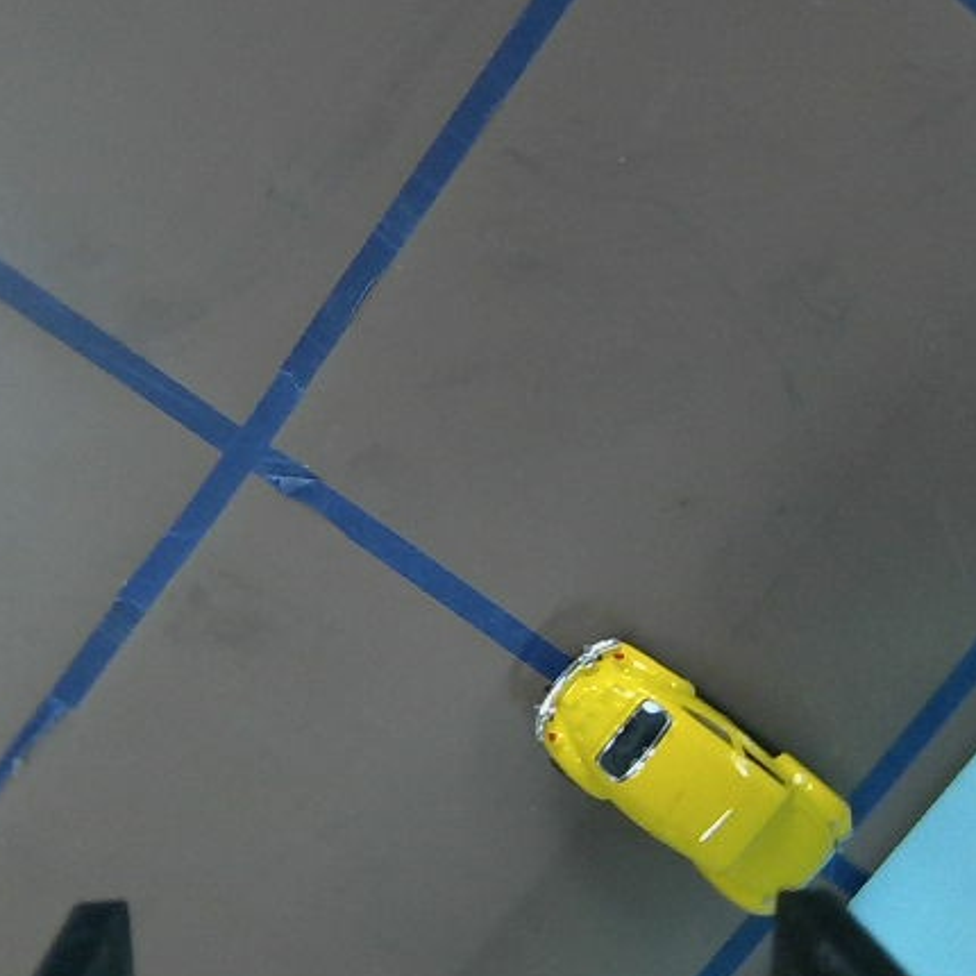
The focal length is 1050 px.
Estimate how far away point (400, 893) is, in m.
0.359
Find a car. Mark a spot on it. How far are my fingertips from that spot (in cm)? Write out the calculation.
Where the fingertips would meet: pixel (447, 925), depth ~ 16.0 cm
Car: pixel (627, 729), depth ~ 32.1 cm
Ahead = object depth - fingertip depth = 32.1 - 16.0 = 16.1 cm
Right of the fingertips ~ 6.6 cm
Down from the fingertips ~ 0.1 cm
Total distance = sqrt(ahead**2 + right**2 + down**2) = sqrt(16.1**2 + 6.6**2 + 0.1**2) = 17.4 cm
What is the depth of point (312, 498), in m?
0.334
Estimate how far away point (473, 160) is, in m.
0.317
